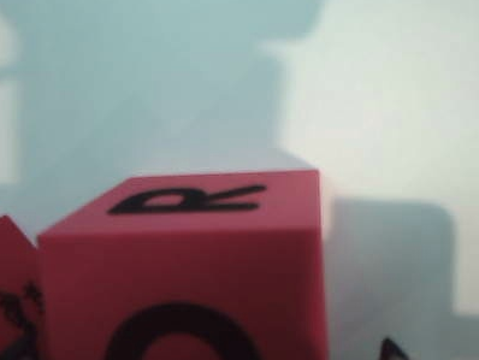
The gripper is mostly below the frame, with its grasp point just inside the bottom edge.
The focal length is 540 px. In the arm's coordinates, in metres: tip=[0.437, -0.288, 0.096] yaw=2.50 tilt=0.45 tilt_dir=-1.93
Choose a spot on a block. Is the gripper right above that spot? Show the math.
Block: at (182, 282)
Where the gripper would land: (204, 358)
Gap right in the image ≈ -0.004 m
Gap up in the image ≈ 0.014 m
Image right, in the arm's axes = (cos(yaw), sin(yaw)) = (cos(2.50), sin(2.50)) = (-0.801, 0.598)
Image up, in the arm's axes = (-sin(yaw), cos(yaw)) = (-0.598, -0.801)
Move = gap right · image right + gap up · image up = -0.004 · (-0.801, 0.598) + 0.014 · (-0.598, -0.801) = (-0.005, -0.014) m
Goal = tip + move = (0.437, -0.288) + (-0.005, -0.014) = (0.432, -0.302) m
Length of the move = √((-0.005)² + (-0.014)²) = 0.015 m
Lined up (within 0.02 m)? 0.015 < 0.02, so yes
